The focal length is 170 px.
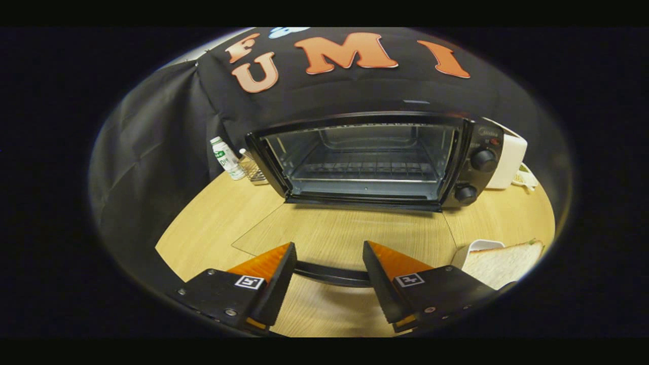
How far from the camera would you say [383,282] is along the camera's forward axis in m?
0.081

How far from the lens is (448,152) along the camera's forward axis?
175mm

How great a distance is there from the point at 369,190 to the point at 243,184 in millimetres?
444

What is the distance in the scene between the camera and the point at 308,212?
0.338 metres

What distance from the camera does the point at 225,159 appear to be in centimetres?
52.7

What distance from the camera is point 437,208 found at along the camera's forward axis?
0.752 feet

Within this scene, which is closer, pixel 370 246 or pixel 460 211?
pixel 370 246

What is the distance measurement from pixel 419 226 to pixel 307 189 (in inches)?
9.29

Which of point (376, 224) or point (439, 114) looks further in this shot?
point (376, 224)

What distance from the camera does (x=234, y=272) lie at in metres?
0.084

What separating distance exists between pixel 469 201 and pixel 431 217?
0.080m

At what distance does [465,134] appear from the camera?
13.4cm

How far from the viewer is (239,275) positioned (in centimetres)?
7.5

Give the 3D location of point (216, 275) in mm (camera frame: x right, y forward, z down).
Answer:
(-68, 68, 59)

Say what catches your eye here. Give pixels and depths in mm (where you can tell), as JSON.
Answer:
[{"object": "white dish", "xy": [476, 247]}, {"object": "wooden table", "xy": [212, 223], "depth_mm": 381}, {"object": "small white bottle", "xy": [225, 158], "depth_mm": 525}, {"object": "toaster oven", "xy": [375, 159]}, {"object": "wire basket", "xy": [252, 169]}, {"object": "white appliance", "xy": [509, 159]}]

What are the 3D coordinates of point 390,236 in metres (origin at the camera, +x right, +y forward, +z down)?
(0.098, 0.245, 0.087)

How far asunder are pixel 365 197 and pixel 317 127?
163mm
